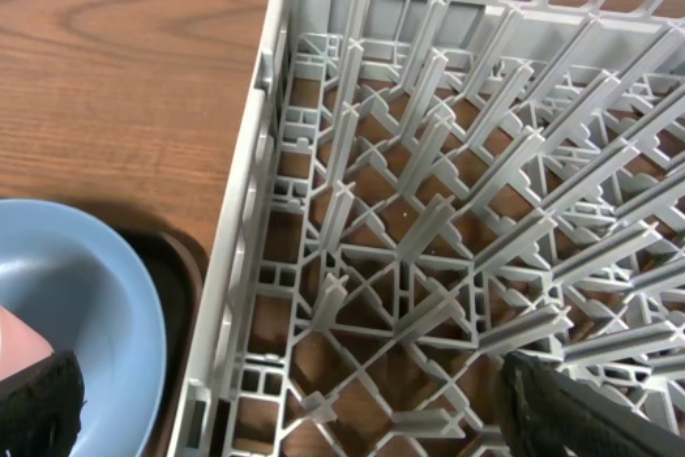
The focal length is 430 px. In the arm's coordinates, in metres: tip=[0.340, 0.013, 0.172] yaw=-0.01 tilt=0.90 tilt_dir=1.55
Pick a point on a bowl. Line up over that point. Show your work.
Bowl: at (54, 265)
Where the gripper would land: (280, 426)
Error right in the image ≈ -0.152 m
Error up in the image ≈ 0.097 m
Image right, in the arm's axes = (cos(yaw), sin(yaw)) = (cos(-0.01), sin(-0.01)) = (1.000, -0.010)
Image up, in the arm's axes = (-sin(yaw), cos(yaw)) = (0.010, 1.000)
Move = error right × image right + error up × image up = -0.152 × (1.000, -0.010) + 0.097 × (0.010, 1.000) = (-0.151, 0.099) m
Goal = tip + move = (0.340, 0.013) + (-0.151, 0.099) = (0.189, 0.112) m
Length of the move = √((-0.151)² + 0.099²) = 0.181 m
Lined up before the move (within 0.02 m)? 0.181 ≥ 0.02, so no
